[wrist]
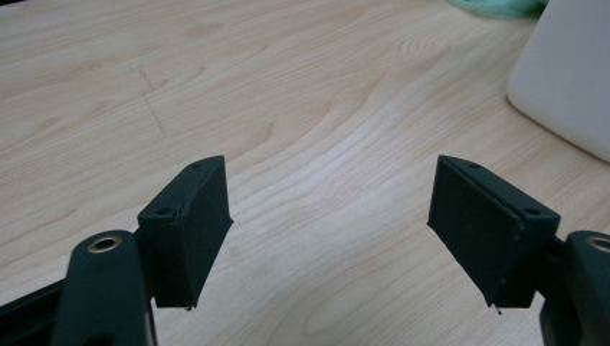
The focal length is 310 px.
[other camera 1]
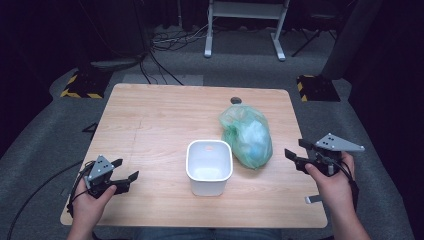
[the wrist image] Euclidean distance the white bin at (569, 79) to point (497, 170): 2.8in
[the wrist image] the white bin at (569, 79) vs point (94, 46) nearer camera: the white bin at (569, 79)
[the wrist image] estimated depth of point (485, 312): 5.7in
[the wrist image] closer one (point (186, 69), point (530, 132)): point (530, 132)
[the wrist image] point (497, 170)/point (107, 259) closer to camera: point (107, 259)
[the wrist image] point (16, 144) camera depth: 8.4in
